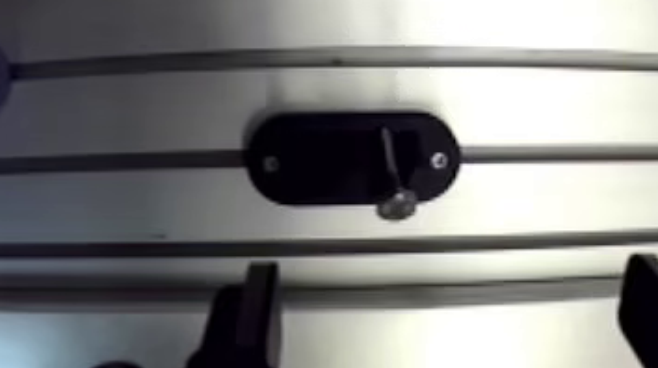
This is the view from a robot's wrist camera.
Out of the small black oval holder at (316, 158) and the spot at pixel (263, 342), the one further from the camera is the small black oval holder at (316, 158).
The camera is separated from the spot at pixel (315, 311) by 373 mm.
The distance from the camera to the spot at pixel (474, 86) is 343 mm.
